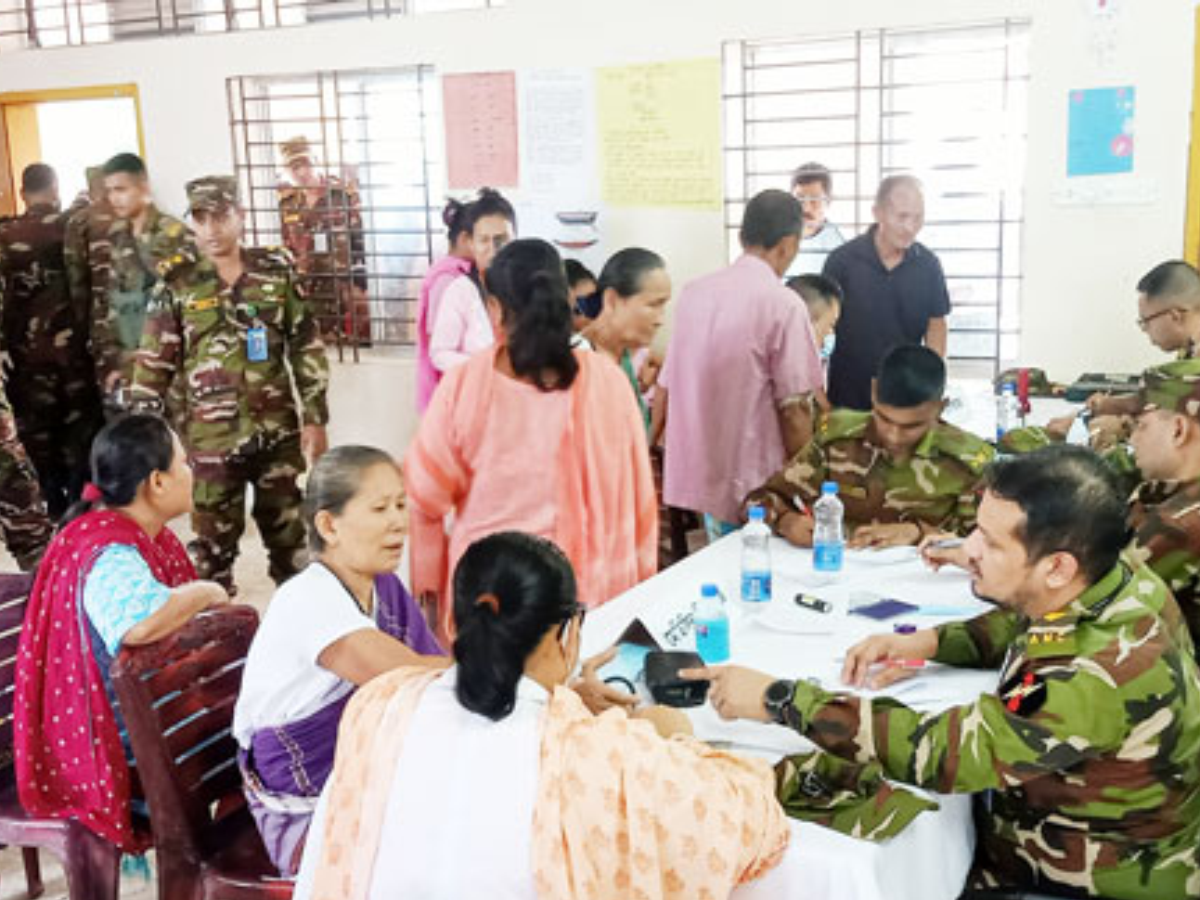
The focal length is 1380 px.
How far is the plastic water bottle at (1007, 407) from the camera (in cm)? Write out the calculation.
Opposite edges: (1001, 381), (1002, 441)
Real span: about 19.0 cm
Span in the image = sqrt((1002 - 1001)^2 + (441 - 381)^2) = 60 px
Depth = focal length * real span / span in the image = 1380 * 19.0 / 60 = 437.0 cm
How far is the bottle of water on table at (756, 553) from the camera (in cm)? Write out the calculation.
Opposite edges: (756, 504), (756, 604)
Real span: about 21.2 cm
Span in the image = 604 - 504 = 100 px
Depth = focal length * real span / span in the image = 1380 * 21.2 / 100 = 292.6 cm
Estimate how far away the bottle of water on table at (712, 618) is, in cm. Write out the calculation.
Opposite edges: (708, 582), (715, 664)
Real span: about 15.3 cm
Span in the image = sqrt((715 - 708)^2 + (664 - 582)^2) = 82 px
Depth = focal length * real span / span in the image = 1380 * 15.3 / 82 = 257.5 cm
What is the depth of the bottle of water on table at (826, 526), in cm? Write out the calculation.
Opposite edges: (828, 480), (828, 573)
Real span: about 21.0 cm
Span in the image = 573 - 480 = 93 px
Depth = focal length * real span / span in the image = 1380 * 21.0 / 93 = 311.6 cm
